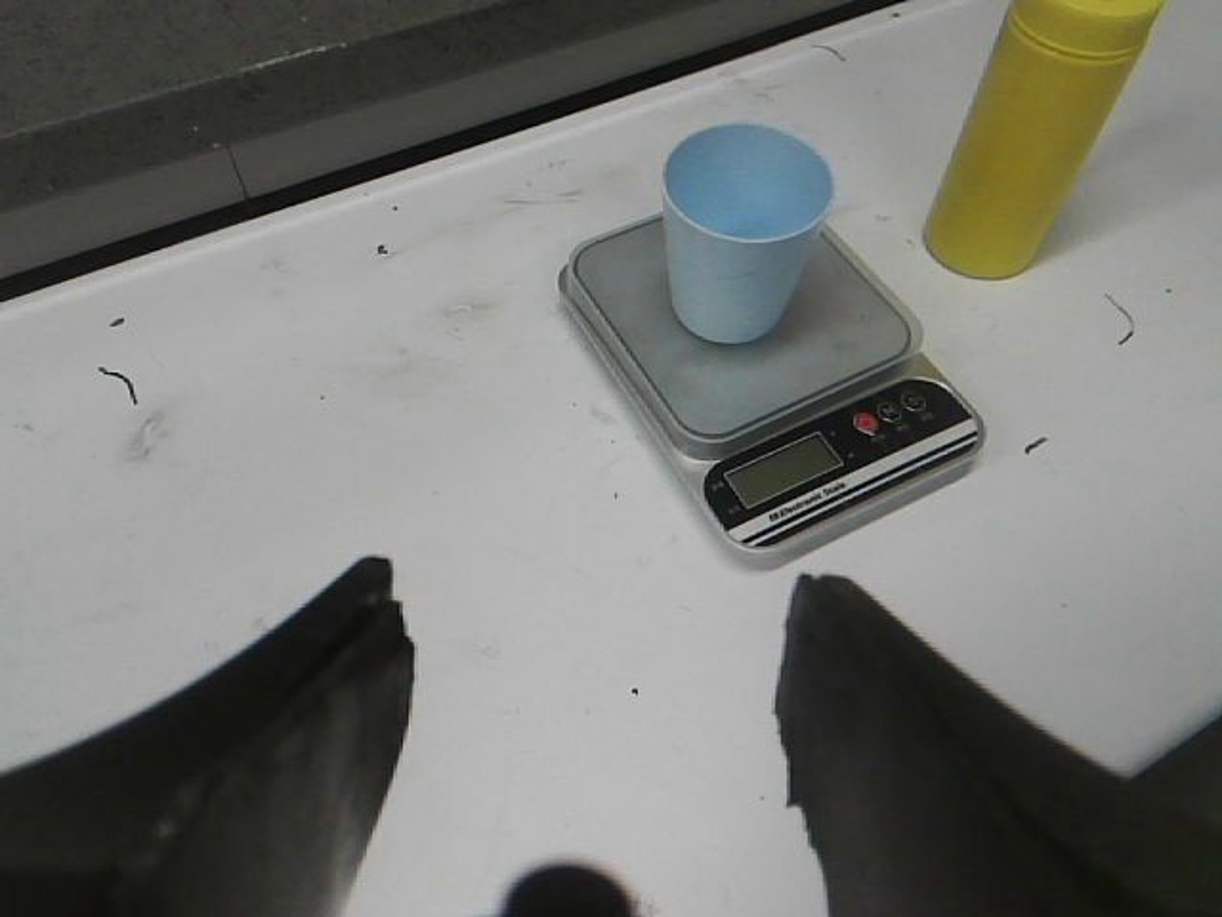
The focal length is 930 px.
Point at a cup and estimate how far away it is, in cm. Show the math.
Location: (745, 186)
Edges: (747, 125), (747, 341)
Span in the image = 341 - 125 = 216 px
True span: about 9.9 cm
Depth = focal length * true span / span in the image = 930 * 9.9 / 216 = 42.6 cm
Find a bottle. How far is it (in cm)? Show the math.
Location: (1062, 58)
Edges: (975, 97), (1089, 150)
Span in the image = sqrt((1089 - 975)^2 + (150 - 97)^2) = 126 px
True span: about 6.2 cm
Depth = focal length * true span / span in the image = 930 * 6.2 / 126 = 45.8 cm
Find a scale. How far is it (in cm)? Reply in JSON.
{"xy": [804, 430], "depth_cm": 45.1}
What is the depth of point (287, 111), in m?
0.521
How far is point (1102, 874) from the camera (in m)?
0.062
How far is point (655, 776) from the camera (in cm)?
37.8
